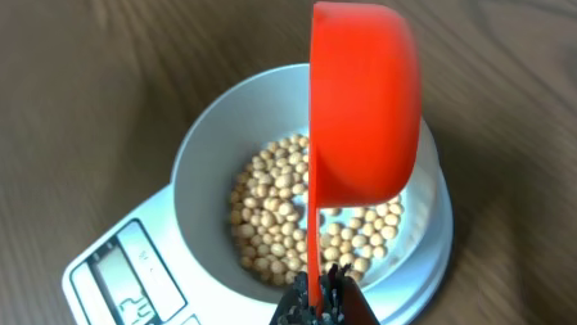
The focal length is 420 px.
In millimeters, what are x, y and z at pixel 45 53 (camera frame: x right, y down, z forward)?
(-220, -99, 387)

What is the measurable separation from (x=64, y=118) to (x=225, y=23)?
153 mm

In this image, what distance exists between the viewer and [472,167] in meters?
0.258

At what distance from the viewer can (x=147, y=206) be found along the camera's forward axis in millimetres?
264

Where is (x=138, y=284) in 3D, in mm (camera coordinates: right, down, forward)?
(-86, 70, 244)

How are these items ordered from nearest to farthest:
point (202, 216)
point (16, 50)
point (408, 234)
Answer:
point (408, 234) → point (202, 216) → point (16, 50)

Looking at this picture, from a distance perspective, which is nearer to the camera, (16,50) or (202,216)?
(202,216)

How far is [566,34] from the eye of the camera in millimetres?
292

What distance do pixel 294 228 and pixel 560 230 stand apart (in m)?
0.155

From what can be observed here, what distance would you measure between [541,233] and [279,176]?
0.506ft

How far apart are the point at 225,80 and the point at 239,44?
37mm

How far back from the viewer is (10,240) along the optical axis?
299 millimetres

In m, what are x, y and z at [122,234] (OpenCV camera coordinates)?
(-0.101, 0.044, 0.260)

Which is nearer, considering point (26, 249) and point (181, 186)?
point (181, 186)

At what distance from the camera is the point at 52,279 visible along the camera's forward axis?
278 mm

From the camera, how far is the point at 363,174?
10.3 cm

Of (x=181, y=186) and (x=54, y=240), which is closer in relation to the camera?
(x=181, y=186)

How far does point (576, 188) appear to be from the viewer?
9.44 inches

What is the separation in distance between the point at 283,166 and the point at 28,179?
214mm

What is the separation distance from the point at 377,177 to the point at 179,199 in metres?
0.114

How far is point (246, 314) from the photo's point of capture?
219 mm

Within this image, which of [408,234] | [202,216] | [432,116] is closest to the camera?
[408,234]

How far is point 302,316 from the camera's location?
3.14 inches
